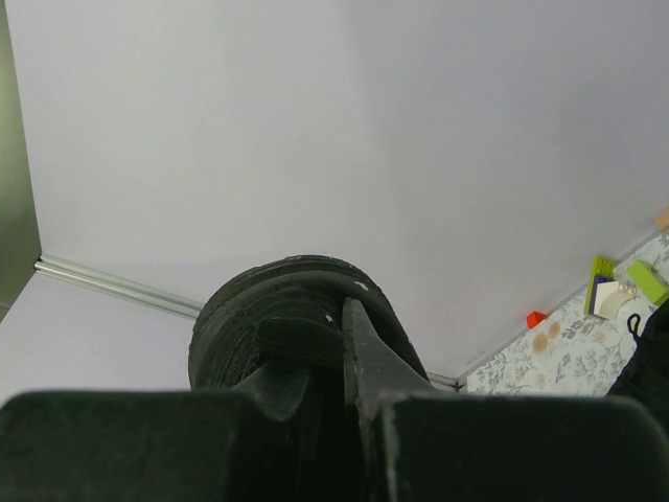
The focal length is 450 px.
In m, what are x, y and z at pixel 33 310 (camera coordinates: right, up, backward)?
(-0.593, -0.117, -0.889)

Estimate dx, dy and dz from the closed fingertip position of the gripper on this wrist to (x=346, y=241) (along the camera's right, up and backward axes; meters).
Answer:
(0.020, 0.037, -0.619)

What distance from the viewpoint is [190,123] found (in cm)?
64.0

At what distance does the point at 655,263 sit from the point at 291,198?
543 mm

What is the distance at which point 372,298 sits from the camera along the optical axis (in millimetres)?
149

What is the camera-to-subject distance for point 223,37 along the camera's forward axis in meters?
0.544

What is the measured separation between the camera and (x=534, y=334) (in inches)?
32.99

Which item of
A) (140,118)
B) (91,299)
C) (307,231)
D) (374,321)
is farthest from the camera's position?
(91,299)

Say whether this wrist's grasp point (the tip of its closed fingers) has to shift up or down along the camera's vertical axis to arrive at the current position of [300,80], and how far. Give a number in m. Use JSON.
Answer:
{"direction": "up", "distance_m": 0.234}

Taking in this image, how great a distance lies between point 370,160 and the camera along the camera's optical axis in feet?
2.105

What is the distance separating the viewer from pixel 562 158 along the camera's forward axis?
1.956 feet

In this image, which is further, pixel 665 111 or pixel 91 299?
pixel 91 299

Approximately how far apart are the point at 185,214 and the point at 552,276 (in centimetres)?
63.6

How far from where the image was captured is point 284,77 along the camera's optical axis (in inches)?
22.46

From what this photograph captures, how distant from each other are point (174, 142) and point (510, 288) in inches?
23.93

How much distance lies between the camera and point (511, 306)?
837 millimetres

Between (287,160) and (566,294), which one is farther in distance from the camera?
(566,294)

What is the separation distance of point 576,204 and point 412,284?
304 mm

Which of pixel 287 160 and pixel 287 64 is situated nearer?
pixel 287 64

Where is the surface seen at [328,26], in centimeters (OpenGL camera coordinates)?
(-0.6, 25.6, -51.7)

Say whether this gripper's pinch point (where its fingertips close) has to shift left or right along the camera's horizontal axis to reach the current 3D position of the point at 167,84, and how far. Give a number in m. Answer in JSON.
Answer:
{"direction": "left", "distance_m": 0.221}

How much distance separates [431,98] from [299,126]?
0.584 ft

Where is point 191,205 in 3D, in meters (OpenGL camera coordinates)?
(-0.238, 0.076, -0.759)

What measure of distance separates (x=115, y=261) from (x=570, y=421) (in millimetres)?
986

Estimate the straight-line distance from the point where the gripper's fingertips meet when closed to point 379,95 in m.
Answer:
0.475

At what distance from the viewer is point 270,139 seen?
0.640 m

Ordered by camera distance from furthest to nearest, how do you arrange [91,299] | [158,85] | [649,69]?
[91,299] → [158,85] → [649,69]
